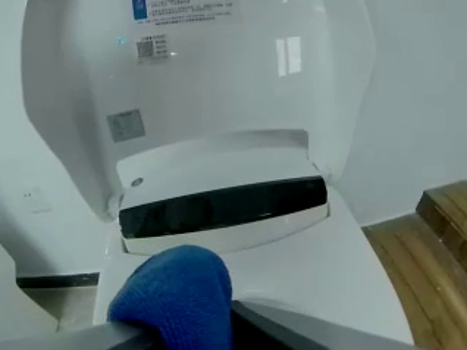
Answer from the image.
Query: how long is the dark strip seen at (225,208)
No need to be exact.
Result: 297mm
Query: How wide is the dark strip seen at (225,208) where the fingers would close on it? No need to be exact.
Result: 48mm
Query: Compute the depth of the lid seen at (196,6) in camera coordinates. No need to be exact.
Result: 244mm
